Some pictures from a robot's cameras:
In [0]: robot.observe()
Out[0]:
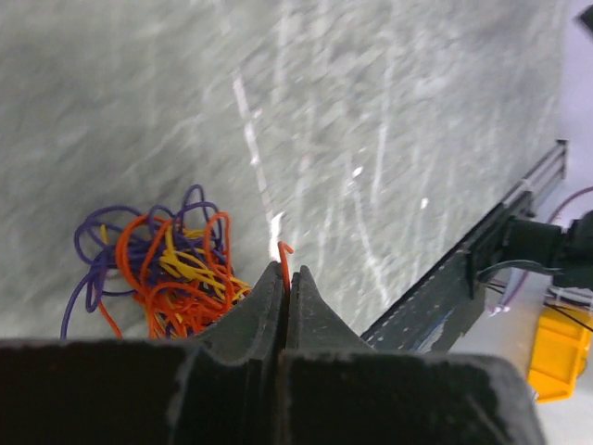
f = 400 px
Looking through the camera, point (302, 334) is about 3 inches away.
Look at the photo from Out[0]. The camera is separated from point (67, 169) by 6 inches.
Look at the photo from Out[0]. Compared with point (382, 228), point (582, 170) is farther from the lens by 14 inches.
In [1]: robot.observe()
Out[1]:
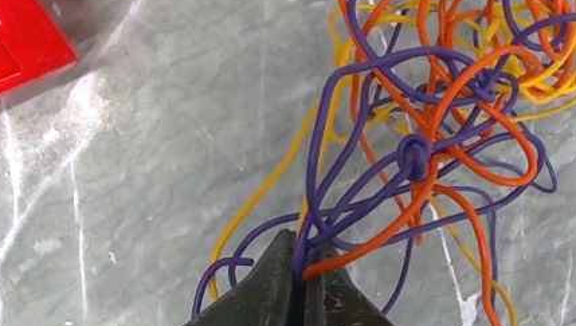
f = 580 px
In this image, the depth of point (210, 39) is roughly 9 inches.
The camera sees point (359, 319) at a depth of 3 inches.
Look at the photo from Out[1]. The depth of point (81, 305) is 9 inches.
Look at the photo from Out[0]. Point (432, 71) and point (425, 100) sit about 1 inch from each other.
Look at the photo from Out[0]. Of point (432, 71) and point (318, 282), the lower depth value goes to point (318, 282).
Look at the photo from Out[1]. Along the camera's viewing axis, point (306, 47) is 9 inches out.
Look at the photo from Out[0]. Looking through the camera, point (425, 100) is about 13 inches away.
